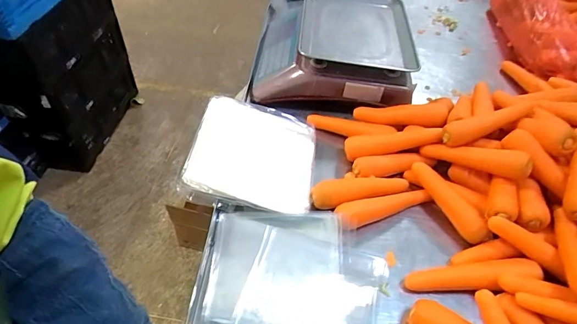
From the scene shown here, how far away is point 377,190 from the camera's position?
0.659 metres

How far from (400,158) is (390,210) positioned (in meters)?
0.122

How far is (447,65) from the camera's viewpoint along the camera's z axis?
1025 millimetres

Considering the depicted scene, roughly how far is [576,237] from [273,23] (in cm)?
81.7

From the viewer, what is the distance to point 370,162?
2.265 feet

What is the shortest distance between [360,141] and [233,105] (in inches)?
9.71

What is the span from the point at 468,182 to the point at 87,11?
172.9 cm

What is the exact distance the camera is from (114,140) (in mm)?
2000

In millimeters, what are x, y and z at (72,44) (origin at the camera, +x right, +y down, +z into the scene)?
(-892, -484, 1595)

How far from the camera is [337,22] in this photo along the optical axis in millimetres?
914

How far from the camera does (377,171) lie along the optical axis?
68.4 cm

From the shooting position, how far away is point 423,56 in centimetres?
103.1

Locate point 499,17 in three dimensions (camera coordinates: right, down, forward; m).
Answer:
(0.671, -0.461, 1.231)

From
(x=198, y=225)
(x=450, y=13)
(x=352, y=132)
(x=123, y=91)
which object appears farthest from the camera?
(x=123, y=91)

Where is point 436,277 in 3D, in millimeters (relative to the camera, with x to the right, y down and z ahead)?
(215, 169, 563)

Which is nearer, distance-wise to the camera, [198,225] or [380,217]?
[380,217]

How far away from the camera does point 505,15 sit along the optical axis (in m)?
1.193

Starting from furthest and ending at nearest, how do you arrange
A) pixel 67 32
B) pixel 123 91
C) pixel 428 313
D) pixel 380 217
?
pixel 123 91 > pixel 67 32 > pixel 380 217 > pixel 428 313

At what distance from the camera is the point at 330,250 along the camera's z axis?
0.586m

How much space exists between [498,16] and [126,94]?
1.716 meters

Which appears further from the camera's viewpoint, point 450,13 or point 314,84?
point 450,13

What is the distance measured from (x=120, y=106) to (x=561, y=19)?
6.037 feet
